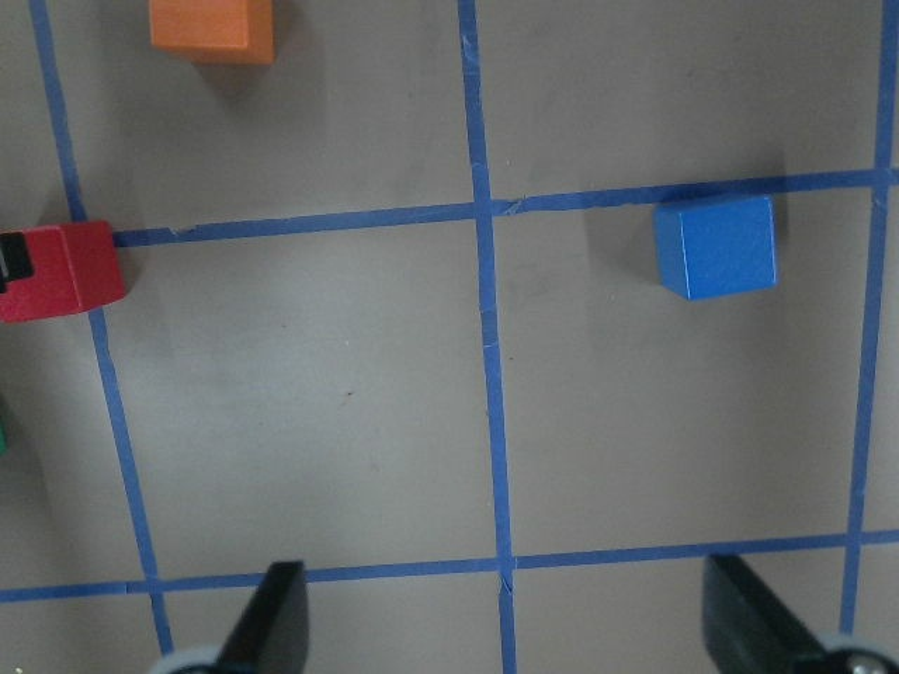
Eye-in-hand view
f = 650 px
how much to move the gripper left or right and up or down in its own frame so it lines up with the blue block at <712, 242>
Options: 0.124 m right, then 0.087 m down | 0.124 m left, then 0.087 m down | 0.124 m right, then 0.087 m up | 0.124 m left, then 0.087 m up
0.124 m right, then 0.087 m up

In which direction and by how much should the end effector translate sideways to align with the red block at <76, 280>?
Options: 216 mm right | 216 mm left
216 mm left

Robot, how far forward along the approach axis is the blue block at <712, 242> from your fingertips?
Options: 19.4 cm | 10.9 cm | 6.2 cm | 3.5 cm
19.4 cm

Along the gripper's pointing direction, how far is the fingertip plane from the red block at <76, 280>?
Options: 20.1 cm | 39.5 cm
20.1 cm

